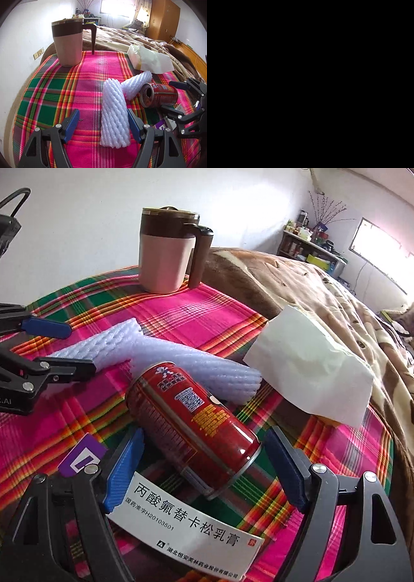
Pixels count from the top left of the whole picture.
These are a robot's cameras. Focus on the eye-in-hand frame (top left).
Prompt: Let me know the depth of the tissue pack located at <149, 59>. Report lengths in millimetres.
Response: 195 millimetres

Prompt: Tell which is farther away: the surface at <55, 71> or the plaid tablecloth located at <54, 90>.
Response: the surface at <55, 71>

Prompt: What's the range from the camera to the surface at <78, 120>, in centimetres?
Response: 11.8 centimetres

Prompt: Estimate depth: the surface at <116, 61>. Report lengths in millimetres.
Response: 239 millimetres

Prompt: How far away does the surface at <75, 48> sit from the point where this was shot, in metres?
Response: 0.175 metres

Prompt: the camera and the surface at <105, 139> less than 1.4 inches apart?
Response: no

